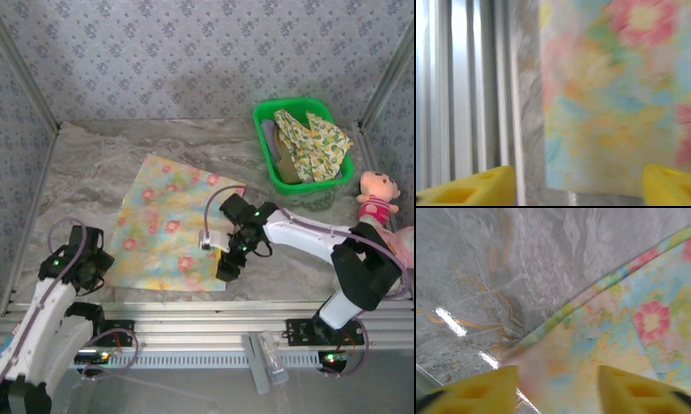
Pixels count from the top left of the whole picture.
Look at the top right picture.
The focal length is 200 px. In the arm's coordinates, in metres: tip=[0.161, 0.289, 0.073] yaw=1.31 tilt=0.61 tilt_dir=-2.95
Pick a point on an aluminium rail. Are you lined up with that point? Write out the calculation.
Aluminium rail: pixel (461, 77)
Going straight down, the gripper lands at: (602, 153)
Error right in the picture: about -0.138 m
Error up in the picture: about 0.069 m
Picture right, in the arm's axes = (cos(yaw), sin(yaw)) = (cos(1.31), sin(1.31)) = (0.258, 0.966)
Picture up, in the arm's axes = (-sin(yaw), cos(yaw)) = (-0.966, 0.258)
Move = error right * picture right + error up * picture up = -0.138 * (0.258, 0.966) + 0.069 * (-0.966, 0.258) = (-0.102, -0.116) m
Goal = tip + move = (0.161, 0.289) + (-0.102, -0.116) = (0.059, 0.173) m
Length of the move = sqrt((-0.102)^2 + (-0.116)^2) = 0.154 m
Lined up (within 0.02 m)? 0.154 >= 0.02, so no
